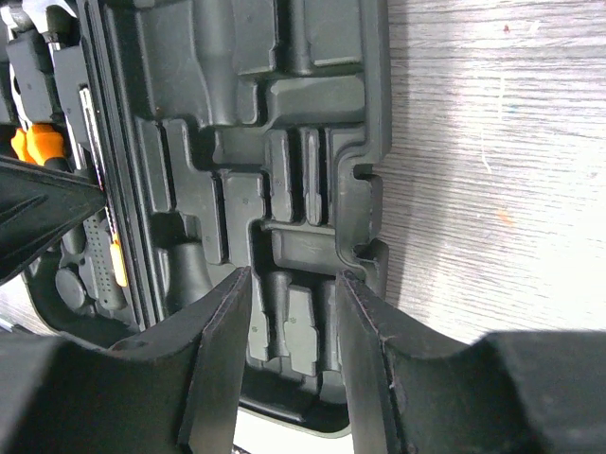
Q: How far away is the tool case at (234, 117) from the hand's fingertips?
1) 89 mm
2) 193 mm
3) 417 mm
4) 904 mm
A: 1
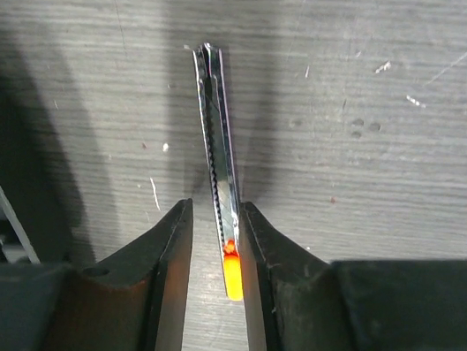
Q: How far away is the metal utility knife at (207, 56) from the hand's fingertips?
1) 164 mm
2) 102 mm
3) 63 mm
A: 3
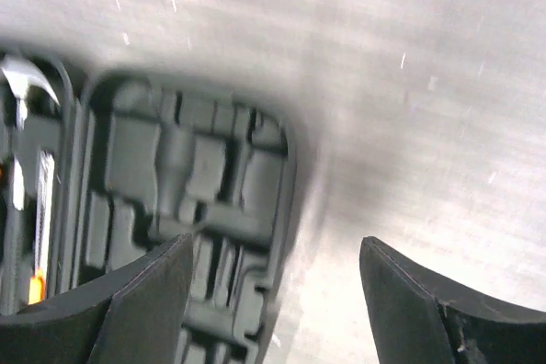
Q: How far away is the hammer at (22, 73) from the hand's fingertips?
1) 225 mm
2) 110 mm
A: 1
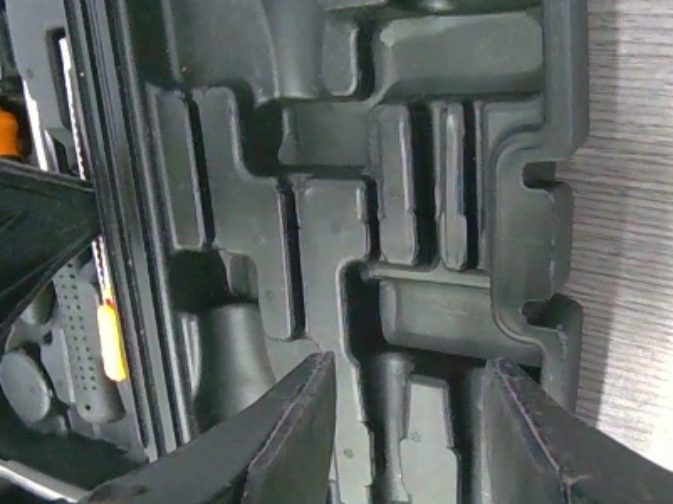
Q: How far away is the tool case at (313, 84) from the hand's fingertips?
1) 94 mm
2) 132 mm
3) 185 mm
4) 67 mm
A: 1
